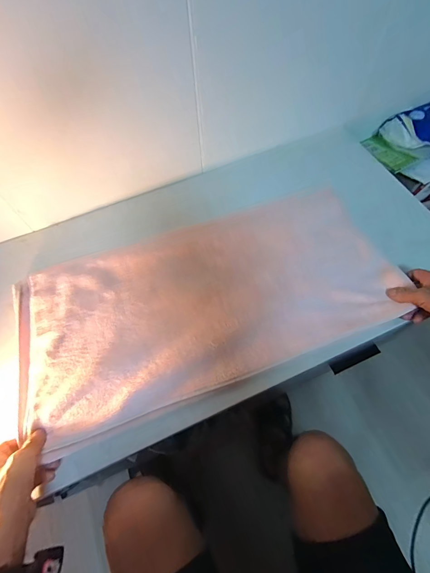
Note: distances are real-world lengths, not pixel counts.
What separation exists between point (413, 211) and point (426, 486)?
0.709 metres

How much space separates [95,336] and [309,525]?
41.5 centimetres

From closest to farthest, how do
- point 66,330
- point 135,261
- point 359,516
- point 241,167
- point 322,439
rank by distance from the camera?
1. point 359,516
2. point 322,439
3. point 66,330
4. point 135,261
5. point 241,167

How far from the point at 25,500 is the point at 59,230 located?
0.494 metres

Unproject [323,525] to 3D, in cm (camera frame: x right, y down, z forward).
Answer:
(13.9, 30.6, 38.3)

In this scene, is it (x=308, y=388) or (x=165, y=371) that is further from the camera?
(x=308, y=388)

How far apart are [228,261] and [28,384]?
39.2cm

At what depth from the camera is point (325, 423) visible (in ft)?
2.849

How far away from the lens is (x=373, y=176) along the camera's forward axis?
2.203ft

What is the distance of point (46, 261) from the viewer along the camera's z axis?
0.644 meters

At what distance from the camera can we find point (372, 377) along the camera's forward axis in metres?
0.903

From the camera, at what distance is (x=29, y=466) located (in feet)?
1.261

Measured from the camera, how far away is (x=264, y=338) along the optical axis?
0.516m

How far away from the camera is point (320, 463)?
41.7 cm

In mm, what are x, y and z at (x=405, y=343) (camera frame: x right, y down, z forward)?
(574, 172, 903)

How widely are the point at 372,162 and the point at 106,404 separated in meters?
0.753

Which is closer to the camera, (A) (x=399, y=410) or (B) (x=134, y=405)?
(B) (x=134, y=405)

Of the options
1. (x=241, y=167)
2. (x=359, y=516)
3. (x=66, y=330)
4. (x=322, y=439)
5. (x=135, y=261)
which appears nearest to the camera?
(x=359, y=516)

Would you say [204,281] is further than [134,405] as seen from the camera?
Yes

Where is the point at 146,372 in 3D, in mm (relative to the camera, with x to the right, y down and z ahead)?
(-109, 136, 473)

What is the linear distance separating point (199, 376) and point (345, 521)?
0.867ft

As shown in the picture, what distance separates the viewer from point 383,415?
2.847 ft

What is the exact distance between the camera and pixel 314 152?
81.7cm
